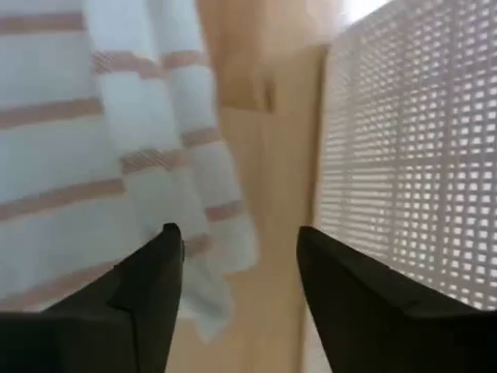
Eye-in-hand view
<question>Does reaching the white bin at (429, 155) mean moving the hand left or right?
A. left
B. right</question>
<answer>B. right</answer>
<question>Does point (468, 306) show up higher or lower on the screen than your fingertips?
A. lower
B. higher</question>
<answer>A. lower</answer>
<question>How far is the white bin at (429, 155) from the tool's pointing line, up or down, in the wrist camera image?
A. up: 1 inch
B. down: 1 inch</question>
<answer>A. up: 1 inch</answer>
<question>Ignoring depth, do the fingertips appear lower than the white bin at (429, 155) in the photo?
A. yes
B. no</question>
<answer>A. yes</answer>
